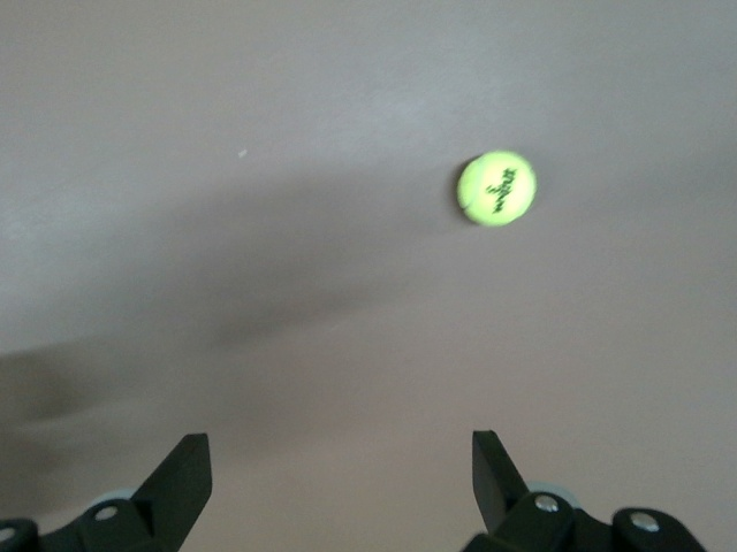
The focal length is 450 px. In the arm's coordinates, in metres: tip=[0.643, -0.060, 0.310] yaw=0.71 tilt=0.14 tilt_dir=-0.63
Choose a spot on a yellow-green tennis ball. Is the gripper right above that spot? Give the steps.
Yellow-green tennis ball: pixel (498, 181)
Where the gripper would land: (348, 261)
Gap right in the picture ~ 0.133 m
Gap up in the picture ~ 0.083 m
Picture right, in the arm's axes = (cos(yaw), sin(yaw)) = (cos(0.71), sin(0.71)) = (0.758, 0.652)
Picture up, in the arm's axes = (-sin(yaw), cos(yaw)) = (-0.652, 0.758)
Move = gap right * picture right + gap up * picture up = 0.133 * (0.758, 0.652) + 0.083 * (-0.652, 0.758) = (0.047, 0.150) m
Target = tip + move = (0.643, -0.060) + (0.047, 0.150) = (0.690, 0.090) m
Distance to move = sqrt(0.047**2 + 0.150**2) = 0.157 m
Lined up (within 0.02 m)? 0.157 >= 0.02, so no
